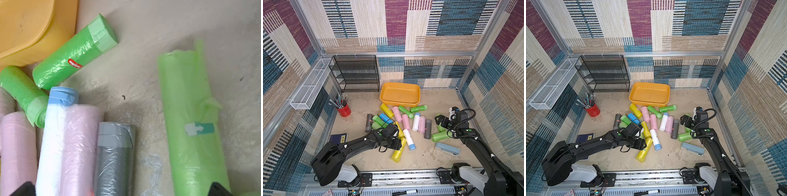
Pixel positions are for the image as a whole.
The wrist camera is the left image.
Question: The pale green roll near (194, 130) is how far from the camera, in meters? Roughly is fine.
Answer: Looks like 0.17 m.

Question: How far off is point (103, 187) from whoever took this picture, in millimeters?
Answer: Around 199 mm.

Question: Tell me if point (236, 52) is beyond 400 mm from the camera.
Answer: No

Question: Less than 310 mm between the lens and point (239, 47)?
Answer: Yes

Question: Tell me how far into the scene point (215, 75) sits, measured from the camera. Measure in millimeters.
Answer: It's roughly 215 mm from the lens.

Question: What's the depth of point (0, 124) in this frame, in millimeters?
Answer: Depth: 307 mm.

